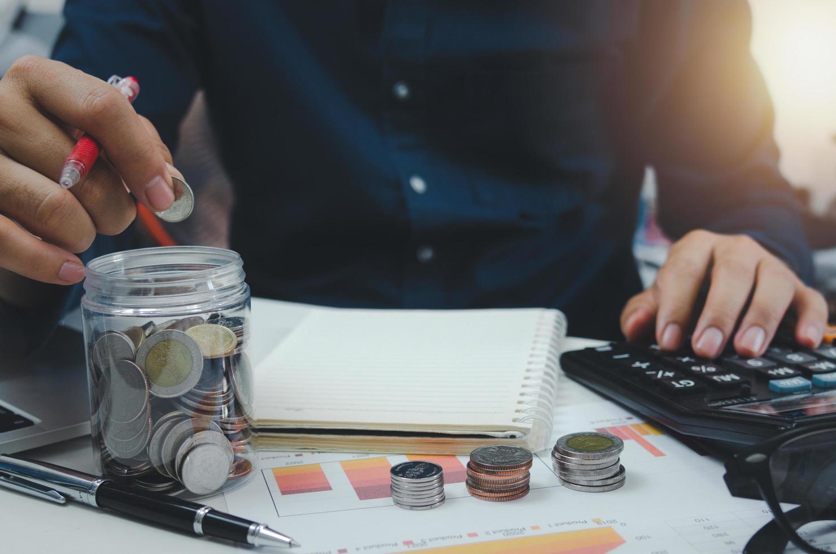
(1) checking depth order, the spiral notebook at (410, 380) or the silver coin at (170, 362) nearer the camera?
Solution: the silver coin
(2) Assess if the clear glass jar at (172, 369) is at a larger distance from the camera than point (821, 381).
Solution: no
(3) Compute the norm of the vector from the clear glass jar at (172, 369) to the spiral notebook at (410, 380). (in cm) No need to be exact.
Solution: ~14 cm
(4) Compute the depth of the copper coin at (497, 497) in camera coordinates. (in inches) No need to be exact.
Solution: ~17 in
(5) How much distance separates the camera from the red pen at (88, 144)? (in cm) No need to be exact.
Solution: ~44 cm
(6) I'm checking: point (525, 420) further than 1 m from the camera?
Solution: no
